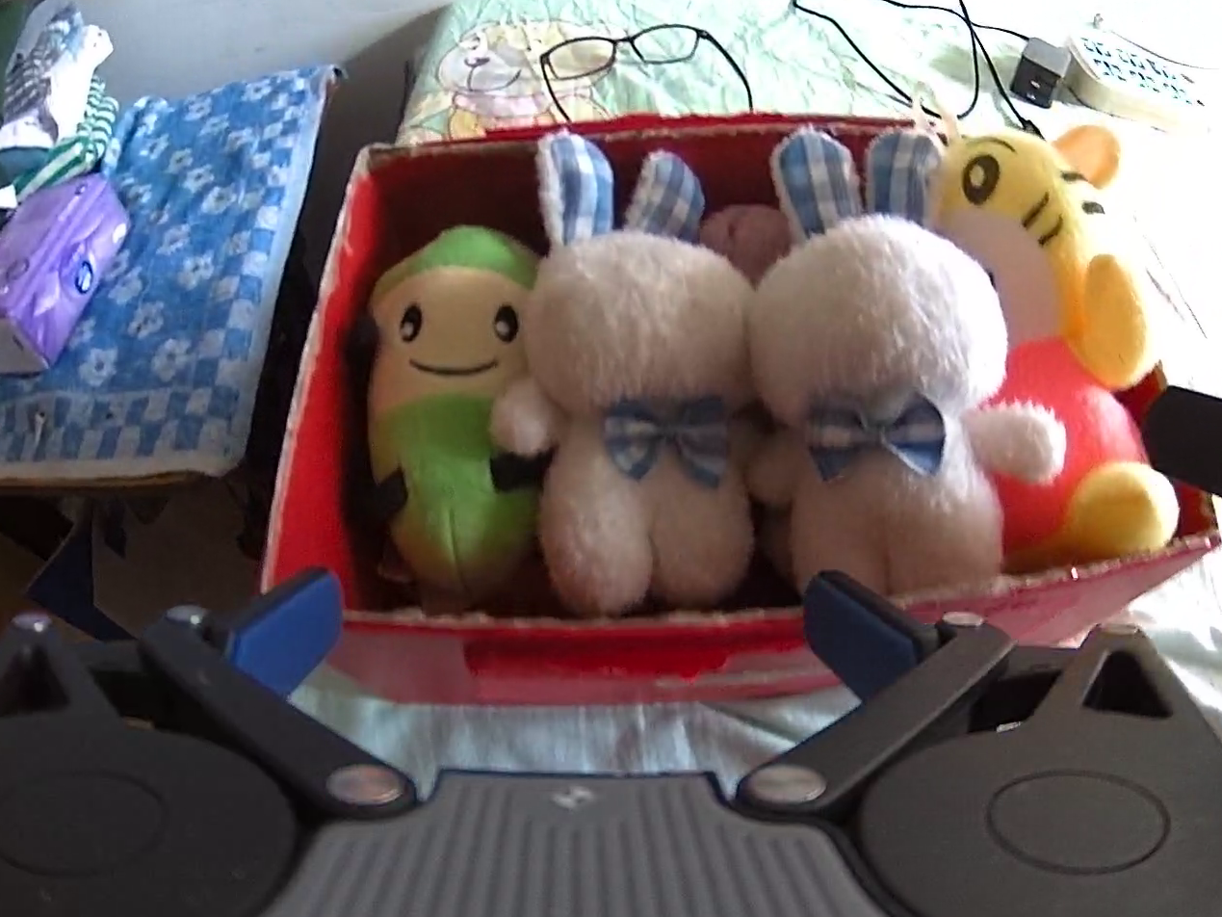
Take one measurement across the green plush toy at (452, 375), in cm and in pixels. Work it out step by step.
True size ≈ 12.8 cm
Opposite edges: (450, 229), (456, 594)
Apparent size = √((456 - 450)² + (594 - 229)²) = 365 px
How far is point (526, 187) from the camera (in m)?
0.28
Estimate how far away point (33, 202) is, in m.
0.43
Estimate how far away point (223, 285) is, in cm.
43.5
